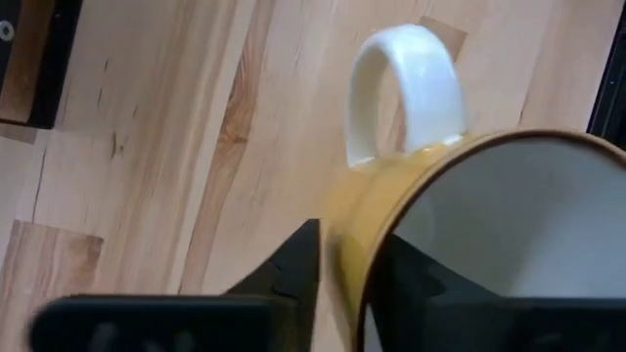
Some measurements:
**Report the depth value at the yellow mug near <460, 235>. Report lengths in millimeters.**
115 mm.

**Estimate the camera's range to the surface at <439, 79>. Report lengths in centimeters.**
8.3 cm.

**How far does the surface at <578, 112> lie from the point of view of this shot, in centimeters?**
21.0 cm.

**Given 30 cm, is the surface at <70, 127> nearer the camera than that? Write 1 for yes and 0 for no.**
1

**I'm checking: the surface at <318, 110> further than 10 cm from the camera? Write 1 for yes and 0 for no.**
1

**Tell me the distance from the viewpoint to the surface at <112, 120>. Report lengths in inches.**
6.5 in.

